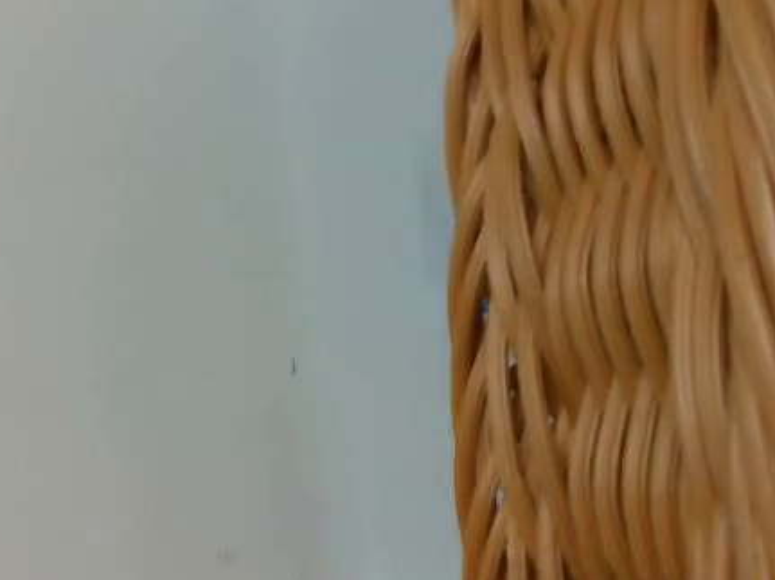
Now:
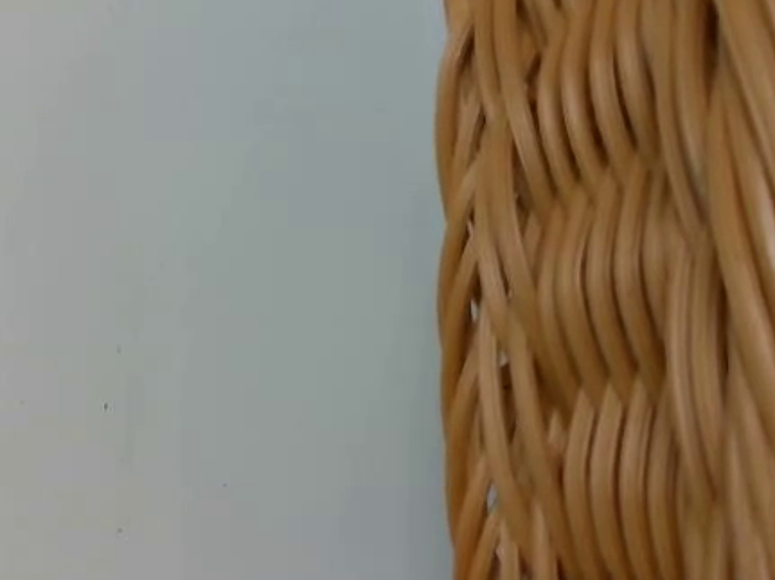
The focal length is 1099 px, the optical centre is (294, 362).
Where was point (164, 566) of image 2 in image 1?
out of view
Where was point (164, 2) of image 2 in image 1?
out of view
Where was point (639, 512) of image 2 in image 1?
moved
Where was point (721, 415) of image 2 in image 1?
moved
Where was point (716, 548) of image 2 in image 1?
moved
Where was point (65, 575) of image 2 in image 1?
out of view
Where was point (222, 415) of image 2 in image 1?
out of view
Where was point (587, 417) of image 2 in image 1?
moved
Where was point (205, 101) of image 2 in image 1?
out of view
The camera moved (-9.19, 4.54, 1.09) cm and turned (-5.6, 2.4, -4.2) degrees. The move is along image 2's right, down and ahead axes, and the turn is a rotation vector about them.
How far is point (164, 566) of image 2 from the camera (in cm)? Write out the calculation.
Same point in image 1: out of view, so can't triangulate
Estimated depth ≈ 28.4 cm
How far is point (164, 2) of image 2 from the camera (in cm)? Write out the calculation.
Same point in image 1: out of view, so can't triangulate
Estimated depth ≈ 31.5 cm
